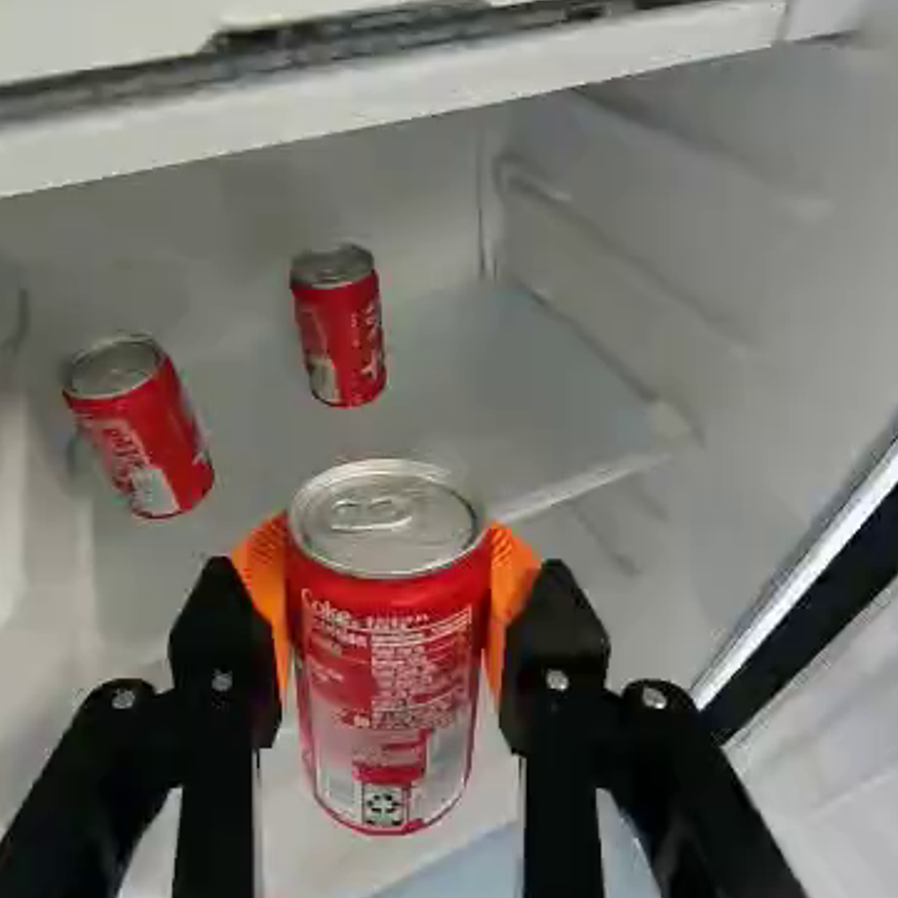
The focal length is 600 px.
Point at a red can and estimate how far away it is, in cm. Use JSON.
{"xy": [125, 395], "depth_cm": 30.4}
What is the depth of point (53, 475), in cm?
34.8
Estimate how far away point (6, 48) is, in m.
0.133
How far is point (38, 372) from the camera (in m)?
0.373
